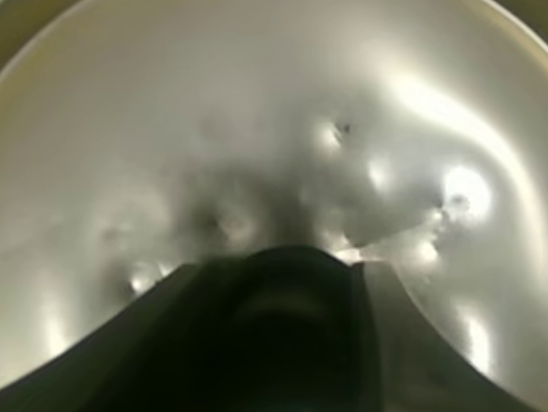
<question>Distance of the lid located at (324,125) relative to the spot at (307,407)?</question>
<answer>My estimate is 5.2 cm.</answer>
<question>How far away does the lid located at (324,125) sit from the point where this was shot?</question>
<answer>Its depth is about 14.3 cm.</answer>
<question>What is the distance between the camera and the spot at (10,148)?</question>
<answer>Somewhere near 14.7 cm.</answer>
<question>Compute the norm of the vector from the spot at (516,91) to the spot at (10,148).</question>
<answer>Best guess: 9.7 cm.</answer>
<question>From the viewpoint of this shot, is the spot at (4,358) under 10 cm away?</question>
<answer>No</answer>
